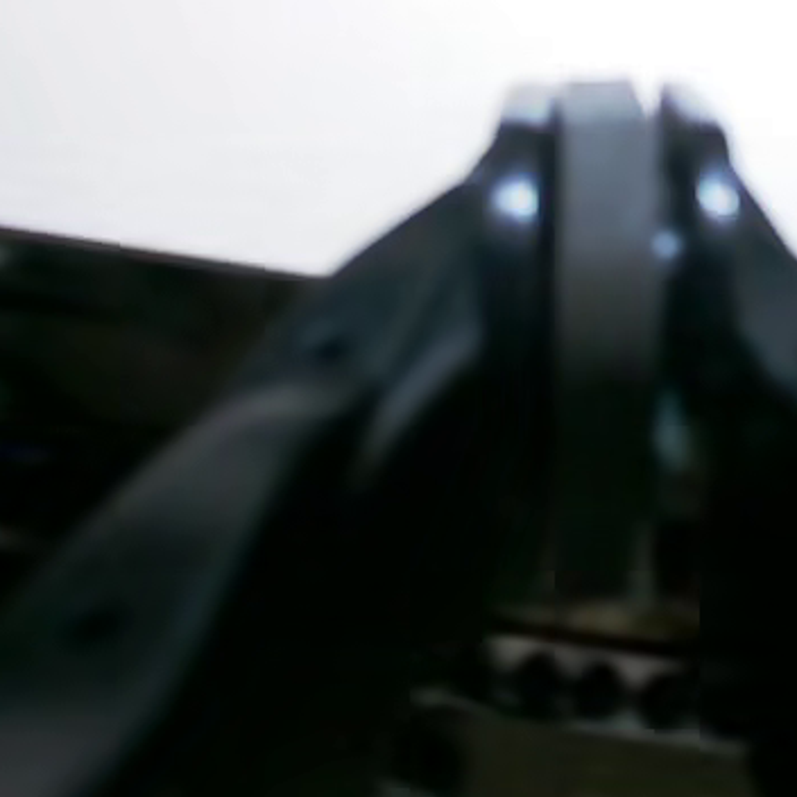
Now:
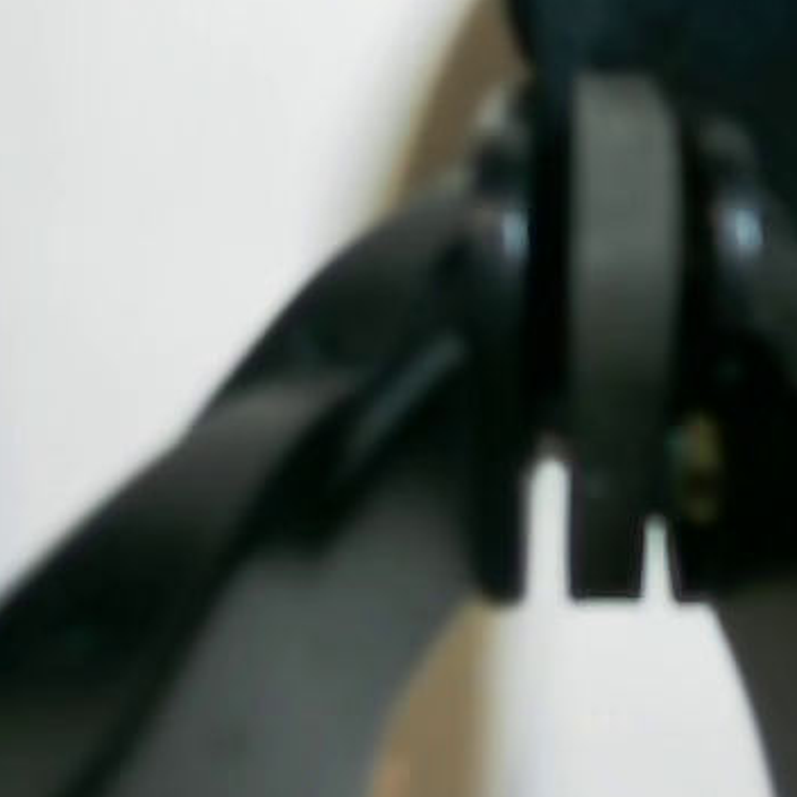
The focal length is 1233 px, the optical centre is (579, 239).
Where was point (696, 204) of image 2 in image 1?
on the gripper
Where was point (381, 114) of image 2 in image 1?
out of view
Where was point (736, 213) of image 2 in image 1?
on the gripper
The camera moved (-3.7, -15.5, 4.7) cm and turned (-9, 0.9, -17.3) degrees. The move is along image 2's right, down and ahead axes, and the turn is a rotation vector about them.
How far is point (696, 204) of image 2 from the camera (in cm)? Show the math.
Same point in image 1: it moves with the camera, so can't triangulate
Estimated depth ≈ 10.2 cm
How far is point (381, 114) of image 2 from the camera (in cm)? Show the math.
Same point in image 1: out of view, so can't triangulate
Estimated depth ≈ 15.6 cm
